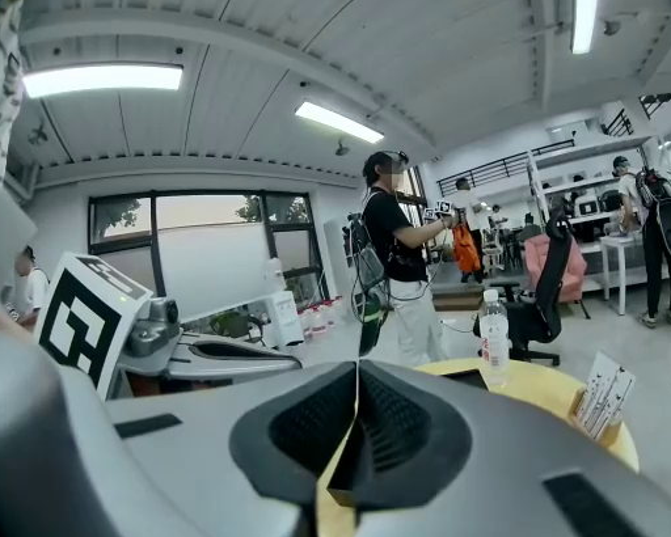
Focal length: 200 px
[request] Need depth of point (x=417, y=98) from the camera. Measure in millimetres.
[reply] About 1865 mm.
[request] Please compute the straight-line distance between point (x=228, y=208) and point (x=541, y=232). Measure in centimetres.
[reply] 494.3 cm or so.
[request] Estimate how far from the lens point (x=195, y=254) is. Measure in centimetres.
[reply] 257.7 cm, roughly.
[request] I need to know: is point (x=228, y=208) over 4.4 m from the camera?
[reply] No.
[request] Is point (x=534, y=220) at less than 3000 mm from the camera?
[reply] No.
